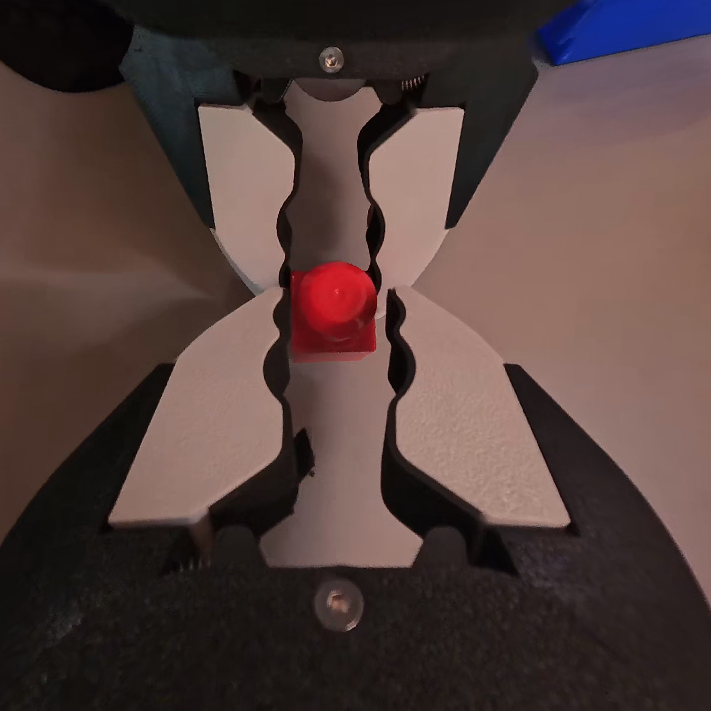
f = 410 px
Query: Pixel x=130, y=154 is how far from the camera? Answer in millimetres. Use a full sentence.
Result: Pixel x=130, y=154 has a depth from the camera of 204 mm.
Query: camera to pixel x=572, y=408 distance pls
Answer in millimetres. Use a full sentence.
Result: From the lens, pixel x=572, y=408 is about 226 mm away.
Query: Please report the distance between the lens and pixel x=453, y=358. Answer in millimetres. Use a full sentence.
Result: Measured from the camera, pixel x=453, y=358 is 97 mm away.
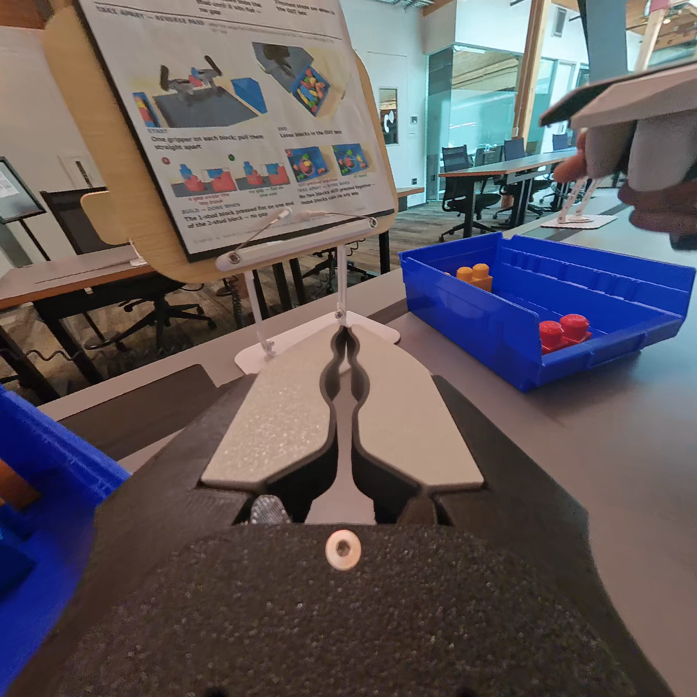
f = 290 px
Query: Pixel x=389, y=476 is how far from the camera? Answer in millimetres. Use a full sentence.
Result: Pixel x=389, y=476 has a depth from the camera of 66 mm.
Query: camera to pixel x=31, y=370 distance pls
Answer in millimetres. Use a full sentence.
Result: From the lens, pixel x=31, y=370 is about 1442 mm away.
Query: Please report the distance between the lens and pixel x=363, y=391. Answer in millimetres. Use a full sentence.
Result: Measured from the camera, pixel x=363, y=391 is 94 mm away.
